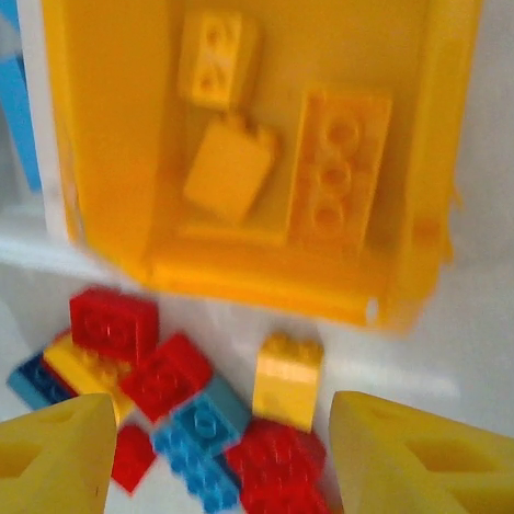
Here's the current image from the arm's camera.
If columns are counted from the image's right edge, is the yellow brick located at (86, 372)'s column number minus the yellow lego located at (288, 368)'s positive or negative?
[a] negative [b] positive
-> [b] positive
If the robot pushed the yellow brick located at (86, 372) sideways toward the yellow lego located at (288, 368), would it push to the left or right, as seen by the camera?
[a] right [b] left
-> [a] right
